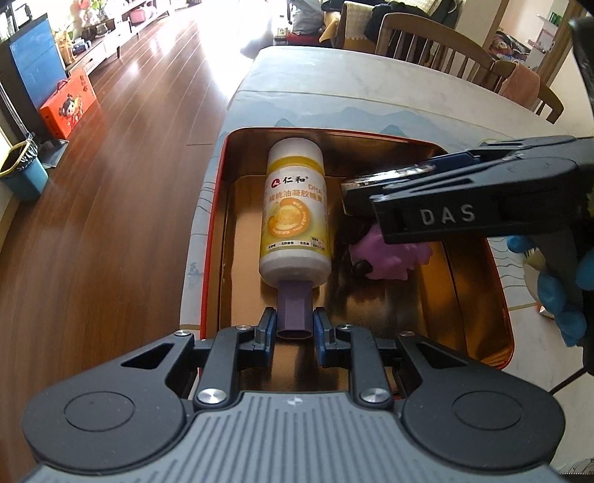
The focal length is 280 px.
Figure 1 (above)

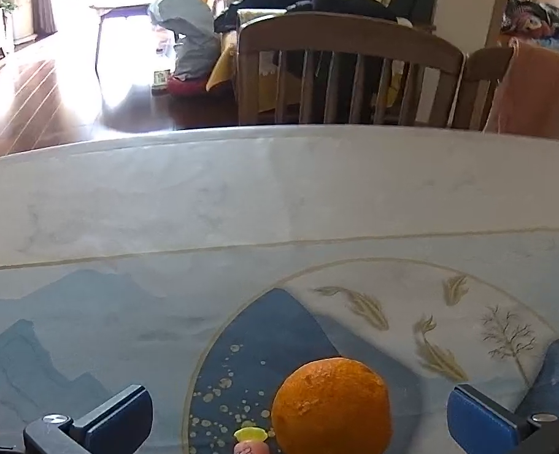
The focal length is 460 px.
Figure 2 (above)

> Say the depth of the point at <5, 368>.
Looks like 8.9 inches.
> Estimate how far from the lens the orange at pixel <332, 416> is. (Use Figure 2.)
Depth: 6.6 inches.
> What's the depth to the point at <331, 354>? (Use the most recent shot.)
Estimated at 9.8 inches.
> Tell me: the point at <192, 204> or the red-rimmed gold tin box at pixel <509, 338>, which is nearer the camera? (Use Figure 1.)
That's the red-rimmed gold tin box at pixel <509, 338>.
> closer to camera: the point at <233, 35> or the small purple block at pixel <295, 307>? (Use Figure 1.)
Should be the small purple block at pixel <295, 307>.
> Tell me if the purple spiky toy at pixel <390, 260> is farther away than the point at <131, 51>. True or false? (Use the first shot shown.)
false
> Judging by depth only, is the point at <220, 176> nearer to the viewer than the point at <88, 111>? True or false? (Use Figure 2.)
true
